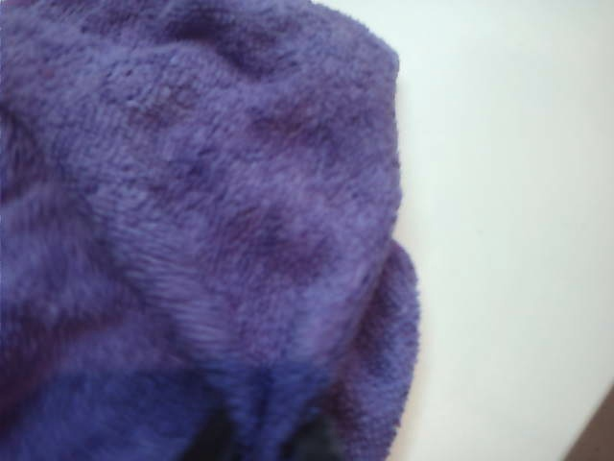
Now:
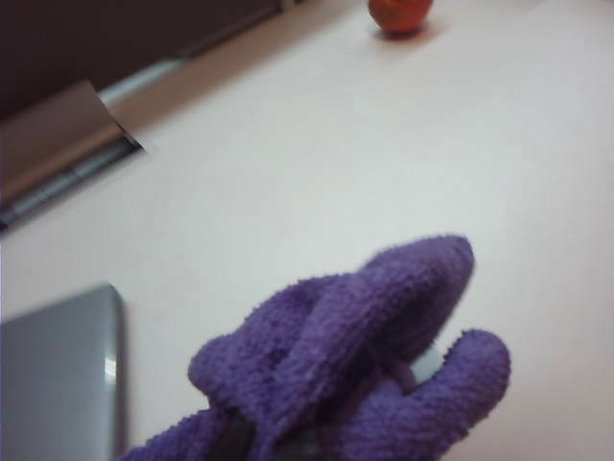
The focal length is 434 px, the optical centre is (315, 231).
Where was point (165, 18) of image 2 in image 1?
out of view
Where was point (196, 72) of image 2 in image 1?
out of view
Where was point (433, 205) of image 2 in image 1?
out of view
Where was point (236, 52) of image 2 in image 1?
out of view
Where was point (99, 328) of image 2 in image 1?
out of view
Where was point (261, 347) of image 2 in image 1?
moved
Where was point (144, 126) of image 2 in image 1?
out of view
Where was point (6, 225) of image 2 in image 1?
out of view
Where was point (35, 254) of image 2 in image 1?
out of view
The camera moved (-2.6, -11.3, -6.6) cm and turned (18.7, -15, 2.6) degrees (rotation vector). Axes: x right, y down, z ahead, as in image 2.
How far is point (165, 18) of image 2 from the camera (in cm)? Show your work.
Match in image 1: out of view, so can't triangulate
Depth by eye ≈ 58.7 cm
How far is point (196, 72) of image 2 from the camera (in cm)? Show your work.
Match in image 1: out of view, so can't triangulate
Depth by eye ≈ 62.1 cm
